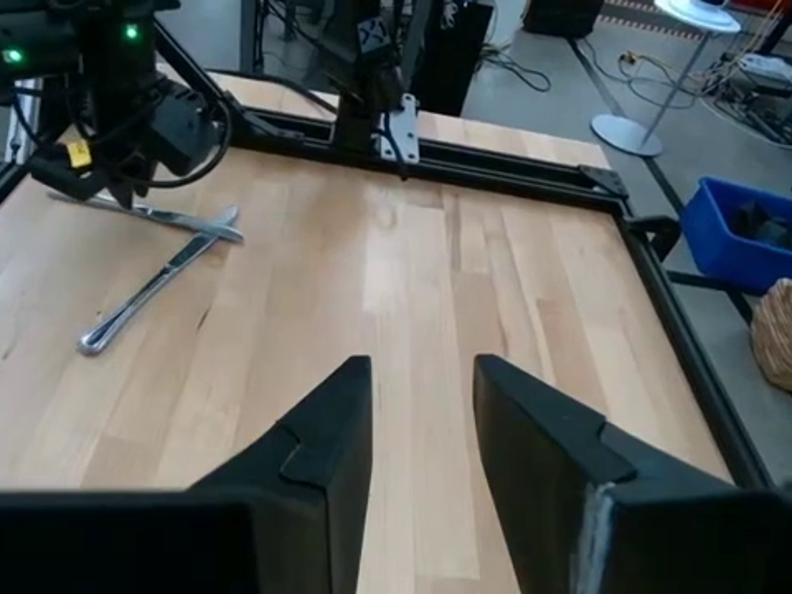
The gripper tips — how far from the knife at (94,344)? 0.409 metres.
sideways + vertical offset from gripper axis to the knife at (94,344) Left: 0.240 metres, then down: 0.138 metres.
